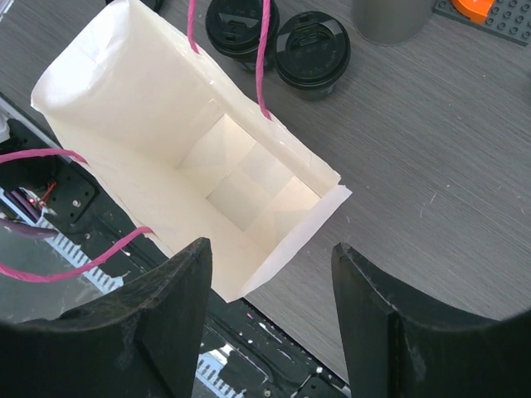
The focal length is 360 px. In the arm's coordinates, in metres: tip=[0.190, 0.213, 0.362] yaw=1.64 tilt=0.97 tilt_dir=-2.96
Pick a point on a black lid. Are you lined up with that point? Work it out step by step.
Black lid: at (312, 54)
Where the gripper would land if lowered straight down: (294, 242)
Gap right in the picture ≈ 0.006 m
Gap up in the picture ≈ 0.210 m
Picture right, in the arm's axes = (cos(yaw), sin(yaw)) = (cos(1.64), sin(1.64)) = (-0.069, 0.998)
Picture up, in the arm's axes = (-sin(yaw), cos(yaw)) = (-0.998, -0.069)
Move = gap right * picture right + gap up * picture up = 0.006 * (-0.069, 0.998) + 0.210 * (-0.998, -0.069) = (-0.210, -0.009) m
Goal = tip + move = (0.190, 0.213) + (-0.210, -0.009) = (-0.020, 0.204) m
Length of the move = sqrt((-0.210)^2 + (-0.009)^2) = 0.210 m
Lined up (within 0.02 m)? 0.210 >= 0.02, so no
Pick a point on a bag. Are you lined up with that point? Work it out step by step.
Bag: at (202, 167)
Where the gripper would land if lowered straight down: (294, 242)
Gap right in the picture ≈ -0.161 m
Gap up in the picture ≈ 0.103 m
Picture right, in the arm's axes = (cos(yaw), sin(yaw)) = (cos(1.64), sin(1.64)) = (-0.069, 0.998)
Picture up, in the arm's axes = (-sin(yaw), cos(yaw)) = (-0.998, -0.069)
Move = gap right * picture right + gap up * picture up = -0.161 * (-0.069, 0.998) + 0.103 * (-0.998, -0.069) = (-0.092, -0.168) m
Goal = tip + move = (0.190, 0.213) + (-0.092, -0.168) = (0.098, 0.045) m
Length of the move = sqrt((-0.092)^2 + (-0.168)^2) = 0.192 m
Lined up (within 0.02 m)? 0.192 >= 0.02, so no
